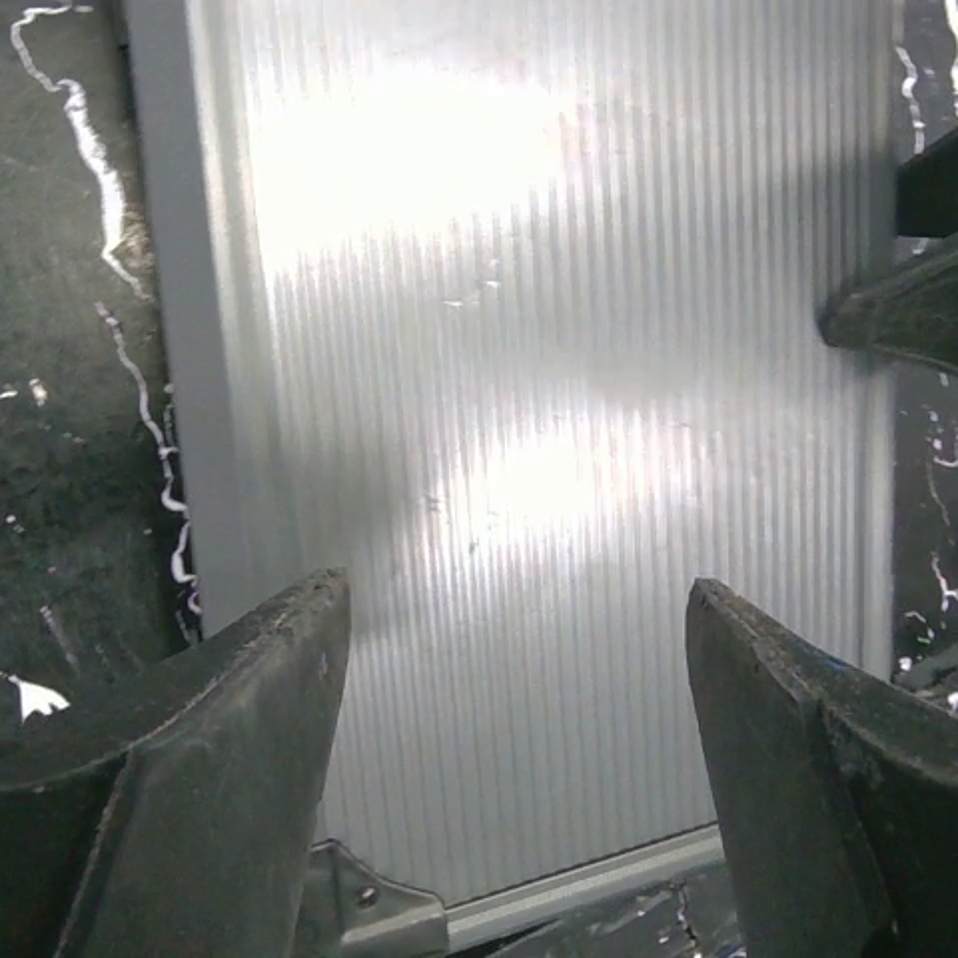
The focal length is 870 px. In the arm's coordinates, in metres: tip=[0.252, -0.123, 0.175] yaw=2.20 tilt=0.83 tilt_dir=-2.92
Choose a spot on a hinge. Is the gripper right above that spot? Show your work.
Hinge: pixel (370, 917)
Spot straight below the gripper: (411, 529)
Error right in the image ~ -0.012 m
Error up in the image ~ -0.096 m
Image right, in the arm's axes = (cos(yaw), sin(yaw)) = (cos(2.20), sin(2.20)) = (-0.589, 0.808)
Image up, in the arm's axes = (-sin(yaw), cos(yaw)) = (-0.808, -0.589)
Move = error right * image right + error up * image up = -0.012 * (-0.589, 0.808) + (-0.096) * (-0.808, -0.589) = (0.085, 0.047) m
Goal = tip + move = (0.252, -0.123) + (0.085, 0.047) = (0.337, -0.076) m
Length of the move = sqrt(0.085**2 + 0.047**2) = 0.097 m
Lined up (within 0.02 m)? 0.097 >= 0.02, so no
